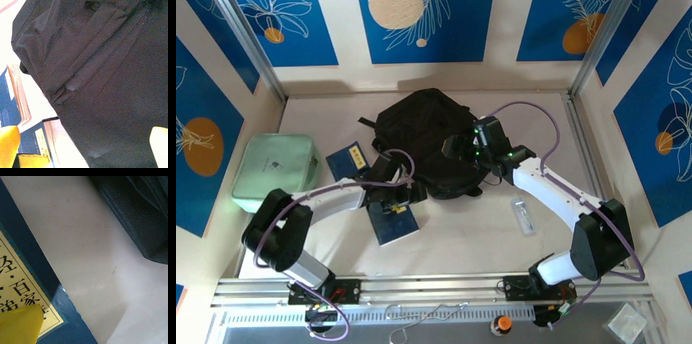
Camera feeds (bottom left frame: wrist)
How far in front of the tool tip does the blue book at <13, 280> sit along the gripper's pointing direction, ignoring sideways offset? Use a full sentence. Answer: The approach depth from the fingertips to the blue book at <13, 280> is about 8 millimetres.
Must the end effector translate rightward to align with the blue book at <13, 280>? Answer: no
